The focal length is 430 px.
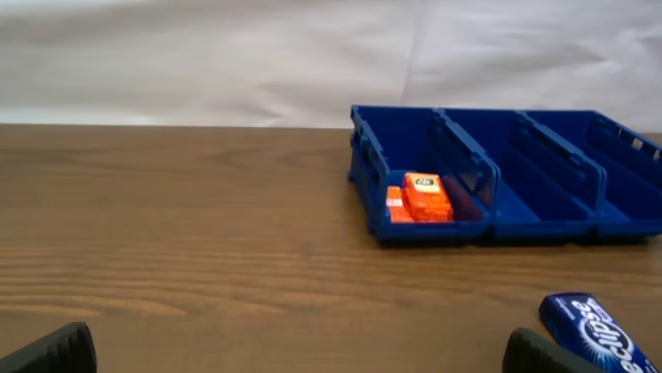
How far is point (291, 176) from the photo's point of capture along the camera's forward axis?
49.6 centimetres

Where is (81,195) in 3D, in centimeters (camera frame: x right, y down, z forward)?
(-26.0, 0.9, 41.8)

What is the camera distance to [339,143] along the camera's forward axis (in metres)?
0.585

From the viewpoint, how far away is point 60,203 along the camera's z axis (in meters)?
0.403

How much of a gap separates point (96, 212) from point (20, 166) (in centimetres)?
14.7

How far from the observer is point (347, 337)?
0.303 m

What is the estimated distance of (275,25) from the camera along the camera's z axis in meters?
0.538

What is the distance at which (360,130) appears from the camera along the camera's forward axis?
43.7 cm

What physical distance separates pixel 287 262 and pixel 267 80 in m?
0.298

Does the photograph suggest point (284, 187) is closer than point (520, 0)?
Yes

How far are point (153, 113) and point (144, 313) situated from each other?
355 millimetres

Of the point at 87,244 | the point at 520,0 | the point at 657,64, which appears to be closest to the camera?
the point at 87,244

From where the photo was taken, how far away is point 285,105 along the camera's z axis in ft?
1.952

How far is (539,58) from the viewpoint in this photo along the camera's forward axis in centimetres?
61.7

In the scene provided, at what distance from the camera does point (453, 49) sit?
58.9 cm

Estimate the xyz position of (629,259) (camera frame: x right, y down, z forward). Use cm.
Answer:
(27.8, 6.9, 42.0)

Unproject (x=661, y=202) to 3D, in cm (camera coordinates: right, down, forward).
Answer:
(31.9, 1.6, 44.2)

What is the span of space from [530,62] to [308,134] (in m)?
0.324

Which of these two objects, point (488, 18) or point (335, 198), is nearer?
point (335, 198)

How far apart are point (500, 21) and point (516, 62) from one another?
6.5 cm

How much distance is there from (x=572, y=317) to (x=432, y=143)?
0.232 m

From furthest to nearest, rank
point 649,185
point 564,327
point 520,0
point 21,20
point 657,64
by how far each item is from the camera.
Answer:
point 657,64, point 520,0, point 21,20, point 649,185, point 564,327
